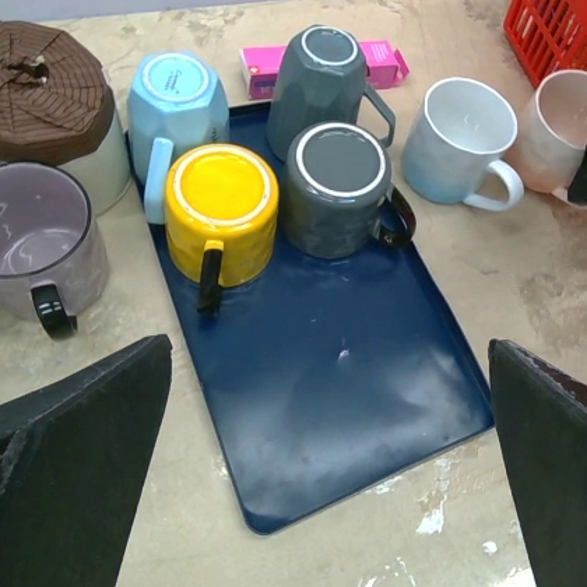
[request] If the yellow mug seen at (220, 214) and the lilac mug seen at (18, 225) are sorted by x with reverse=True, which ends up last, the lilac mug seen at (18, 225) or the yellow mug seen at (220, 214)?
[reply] the lilac mug
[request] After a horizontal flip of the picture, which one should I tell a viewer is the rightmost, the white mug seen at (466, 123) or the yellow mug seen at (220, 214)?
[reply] the yellow mug
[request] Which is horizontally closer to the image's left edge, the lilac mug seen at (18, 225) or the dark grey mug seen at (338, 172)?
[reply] the lilac mug
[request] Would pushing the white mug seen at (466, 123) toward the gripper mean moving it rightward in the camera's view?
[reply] no
